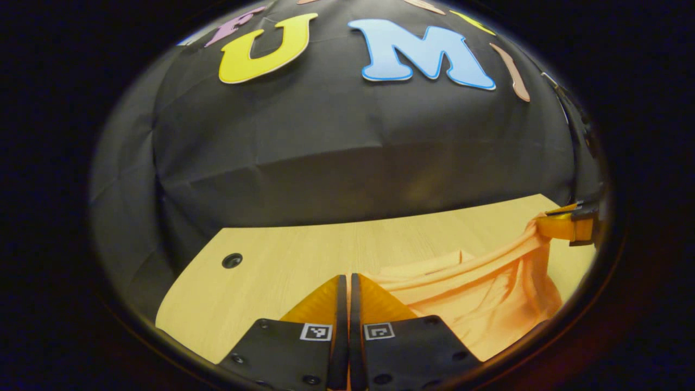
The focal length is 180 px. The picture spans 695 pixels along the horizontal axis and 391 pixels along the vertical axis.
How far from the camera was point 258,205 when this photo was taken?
422 millimetres

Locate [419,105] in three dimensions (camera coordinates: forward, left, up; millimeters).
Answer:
(282, -146, 218)

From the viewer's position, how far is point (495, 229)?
27.0cm

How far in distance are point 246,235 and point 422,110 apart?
516mm

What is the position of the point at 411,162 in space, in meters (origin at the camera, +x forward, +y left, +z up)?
(0.339, -0.134, 0.089)

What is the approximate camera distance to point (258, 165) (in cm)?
37.3

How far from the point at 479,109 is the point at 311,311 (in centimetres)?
46.7

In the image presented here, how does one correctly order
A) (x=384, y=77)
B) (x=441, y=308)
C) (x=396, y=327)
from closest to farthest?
1. (x=396, y=327)
2. (x=441, y=308)
3. (x=384, y=77)

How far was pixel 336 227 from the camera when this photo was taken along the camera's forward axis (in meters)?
0.372

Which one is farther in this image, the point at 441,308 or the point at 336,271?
the point at 336,271

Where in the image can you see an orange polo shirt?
(478, 304)

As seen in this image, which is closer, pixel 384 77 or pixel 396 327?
pixel 396 327

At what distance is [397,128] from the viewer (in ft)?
1.010

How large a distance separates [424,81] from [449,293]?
0.436 metres

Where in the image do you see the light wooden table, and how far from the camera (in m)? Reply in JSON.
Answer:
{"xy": [282, 261], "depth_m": 0.287}

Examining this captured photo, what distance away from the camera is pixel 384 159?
0.346 metres

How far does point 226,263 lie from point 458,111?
61.4cm

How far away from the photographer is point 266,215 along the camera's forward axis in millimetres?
435

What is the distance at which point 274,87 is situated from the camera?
29.1 centimetres
